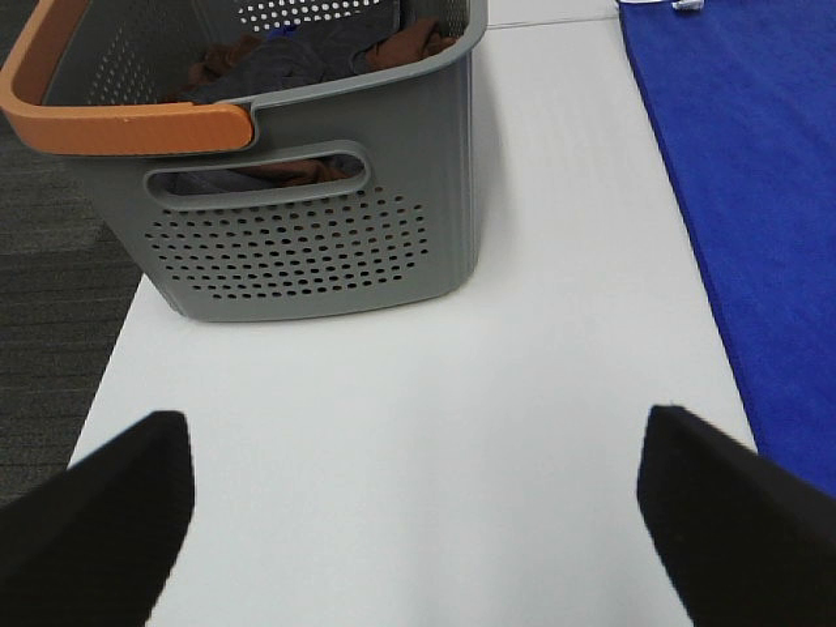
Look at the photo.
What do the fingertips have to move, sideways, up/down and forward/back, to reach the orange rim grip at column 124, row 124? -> 13.9 centimeters to the left; 3.3 centimeters up; 22.5 centimeters forward.
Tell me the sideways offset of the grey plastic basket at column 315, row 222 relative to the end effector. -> 5.7 centimeters to the left.
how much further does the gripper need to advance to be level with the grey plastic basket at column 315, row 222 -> 27.7 centimeters.
